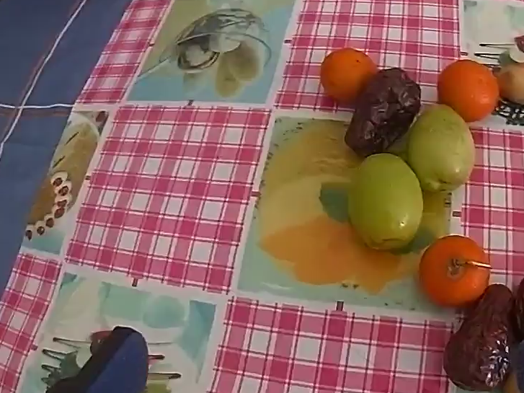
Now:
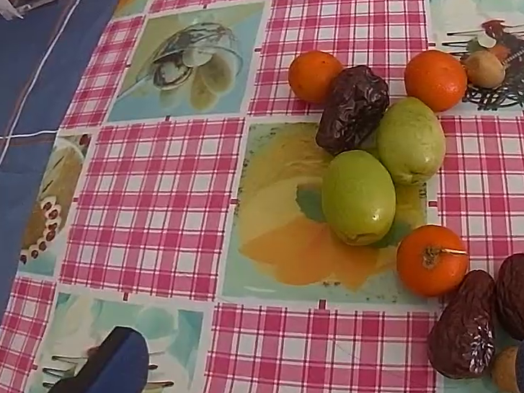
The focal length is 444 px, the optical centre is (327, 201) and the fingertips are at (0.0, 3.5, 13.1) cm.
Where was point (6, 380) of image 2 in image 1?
[2, 358]
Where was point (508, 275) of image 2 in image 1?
out of view
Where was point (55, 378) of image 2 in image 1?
[55, 362]
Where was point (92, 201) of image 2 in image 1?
[106, 181]
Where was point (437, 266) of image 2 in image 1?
[461, 277]
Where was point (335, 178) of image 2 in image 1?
[364, 180]
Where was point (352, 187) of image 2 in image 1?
[381, 191]
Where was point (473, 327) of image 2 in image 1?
[493, 341]
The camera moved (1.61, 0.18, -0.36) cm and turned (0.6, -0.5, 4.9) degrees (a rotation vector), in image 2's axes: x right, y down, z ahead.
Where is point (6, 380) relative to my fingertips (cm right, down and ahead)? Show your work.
Match in image 1: (2, 358)
Lens distortion: too large to triangulate
Depth by eye ≈ 22.4 cm
Right of the camera ≈ -21.9 cm
Down from the camera ≈ 12.2 cm
Offset = (right, down, depth) − fingertips = (-21.9, 12.2, 22.4) − (0.0, 3.5, 13.1) = (-21.9, 8.7, 9.3) cm
Would closing now pinch that exact spot? no
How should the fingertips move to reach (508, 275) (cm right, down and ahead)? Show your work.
Match in image 1: out of view, so can't triangulate
Depth by eye ≈ 20.5 cm
Right of the camera ≈ 9.0 cm
Down from the camera ≈ 3.7 cm
Offset = (right, down, depth) − fingertips = (9.0, 3.7, 20.5) − (0.0, 3.5, 13.1) = (9.0, 0.2, 7.4) cm
Would closing now pinch that exact spot? no
